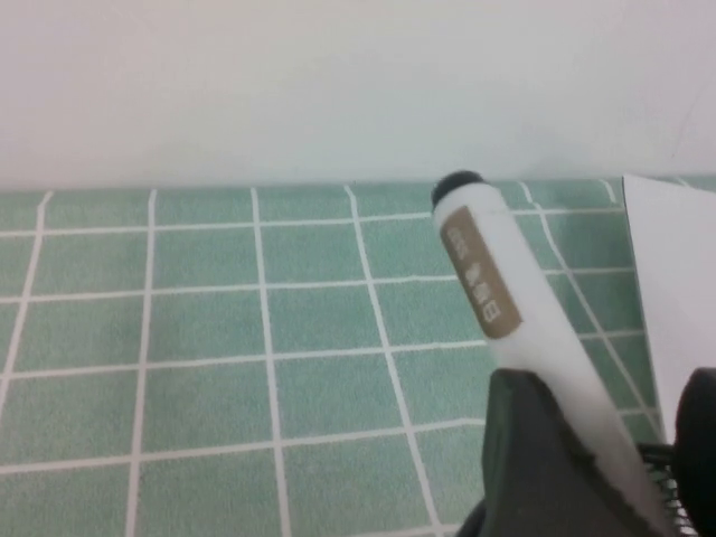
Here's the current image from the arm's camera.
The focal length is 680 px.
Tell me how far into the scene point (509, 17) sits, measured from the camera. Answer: 30.6 cm
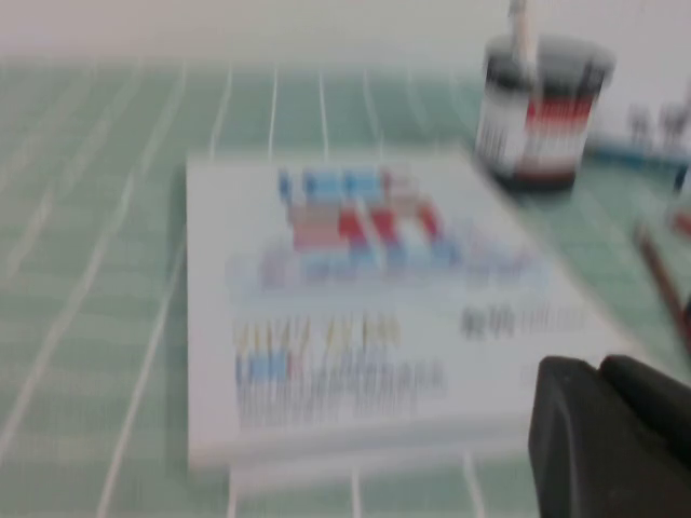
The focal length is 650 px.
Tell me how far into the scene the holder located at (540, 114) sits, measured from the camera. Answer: 46.1 cm
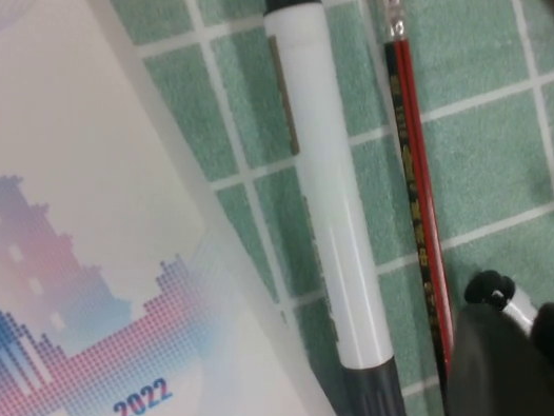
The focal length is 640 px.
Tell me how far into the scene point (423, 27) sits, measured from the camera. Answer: 18.0 cm
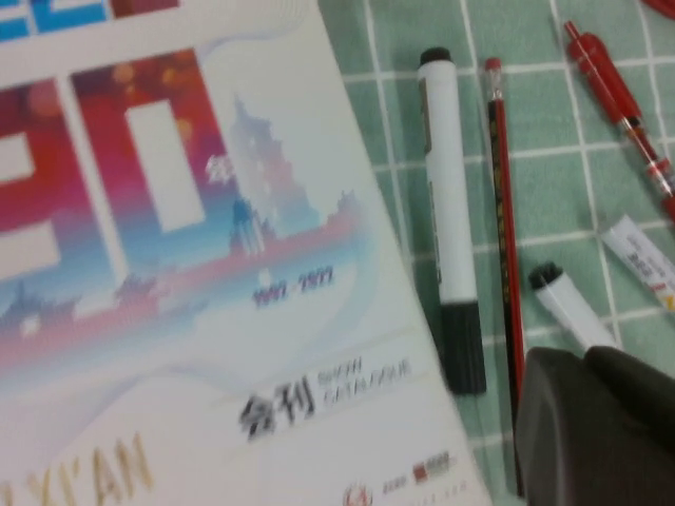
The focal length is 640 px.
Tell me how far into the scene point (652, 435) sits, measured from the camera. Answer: 8.2 cm
